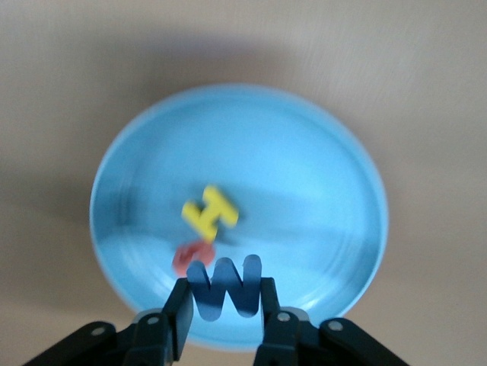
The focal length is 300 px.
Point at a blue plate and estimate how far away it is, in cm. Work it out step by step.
Position in the image: (303, 184)
Endpoints: (93, 189), (386, 213)
Apparent span = √((386 - 93)² + (213 - 189)²) = 294 px
True span ≈ 18.6 cm
Distance = focal length · true span / apparent span = 300 · 18.6 / 294 = 19.0 cm
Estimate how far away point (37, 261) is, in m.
0.242
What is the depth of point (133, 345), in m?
0.094
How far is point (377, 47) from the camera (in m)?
0.172
